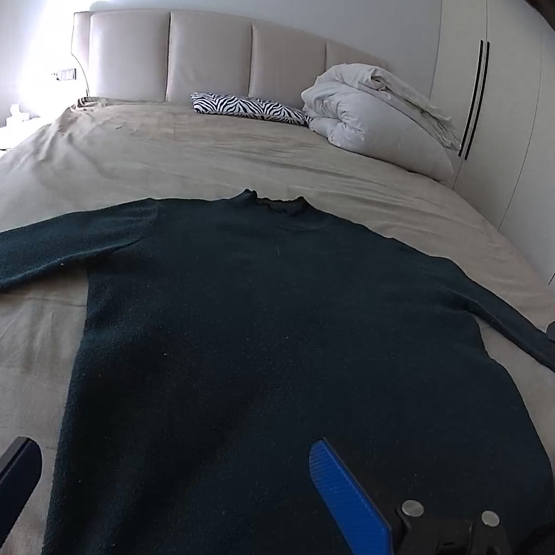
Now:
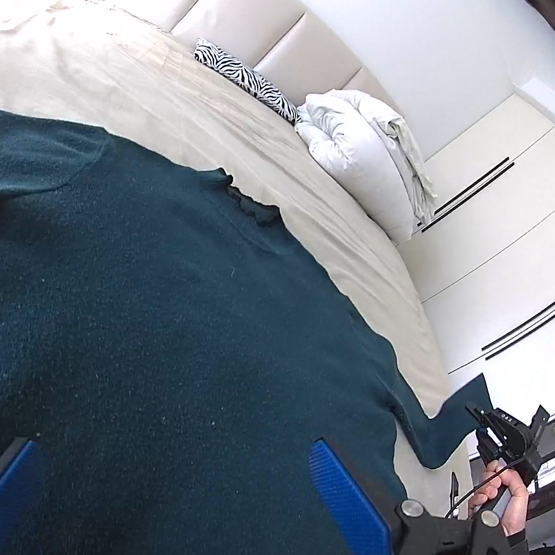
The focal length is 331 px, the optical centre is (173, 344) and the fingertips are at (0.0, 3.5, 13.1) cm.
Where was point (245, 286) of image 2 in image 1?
[291, 257]
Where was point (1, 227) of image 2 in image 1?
[113, 267]
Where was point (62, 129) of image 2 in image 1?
[124, 209]
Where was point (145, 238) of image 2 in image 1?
[207, 249]
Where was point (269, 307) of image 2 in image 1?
[317, 265]
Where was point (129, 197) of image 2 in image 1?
[187, 231]
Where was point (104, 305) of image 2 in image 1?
[189, 289]
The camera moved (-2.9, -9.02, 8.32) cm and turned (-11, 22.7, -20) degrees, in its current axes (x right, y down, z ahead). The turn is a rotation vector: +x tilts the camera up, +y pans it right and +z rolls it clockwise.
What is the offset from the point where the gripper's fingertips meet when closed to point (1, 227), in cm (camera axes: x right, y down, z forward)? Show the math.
Match in image 1: (113, 267)
Lens distortion: too large to triangulate
Estimated depth ~ 15.8 cm
Right of the camera ~ -9.5 cm
Down from the camera ~ -6.6 cm
Offset = (right, down, depth) - fingertips = (-9.5, -6.6, 15.8) - (0.0, 3.5, 13.1) = (-9.5, -10.1, 2.7) cm
Between the fingers? no
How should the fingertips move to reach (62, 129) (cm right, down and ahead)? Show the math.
Match in image 1: (124, 209)
Lens distortion: too large to triangulate
Estimated depth ~ 22.6 cm
Right of the camera ~ -9.4 cm
Down from the camera ~ -18.3 cm
Offset = (right, down, depth) - fingertips = (-9.4, -18.3, 22.6) - (0.0, 3.5, 13.1) = (-9.4, -21.8, 9.5) cm
Between the fingers? no
